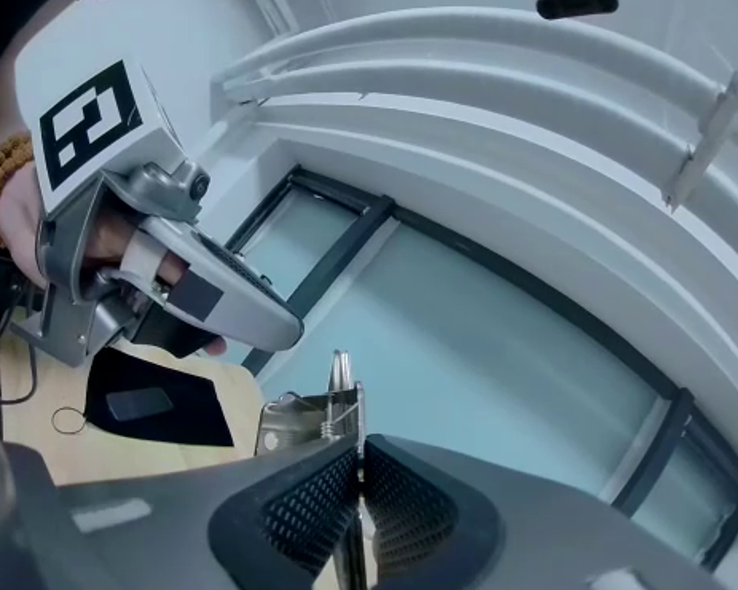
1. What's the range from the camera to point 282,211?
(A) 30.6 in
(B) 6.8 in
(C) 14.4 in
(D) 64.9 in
D
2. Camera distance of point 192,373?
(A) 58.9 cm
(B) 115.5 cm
A
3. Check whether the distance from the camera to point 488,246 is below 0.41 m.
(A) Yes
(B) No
B
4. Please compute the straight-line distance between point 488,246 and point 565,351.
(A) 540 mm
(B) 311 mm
A
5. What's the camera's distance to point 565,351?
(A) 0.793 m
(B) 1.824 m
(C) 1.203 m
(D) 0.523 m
A
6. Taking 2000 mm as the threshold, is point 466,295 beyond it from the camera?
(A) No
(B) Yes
A
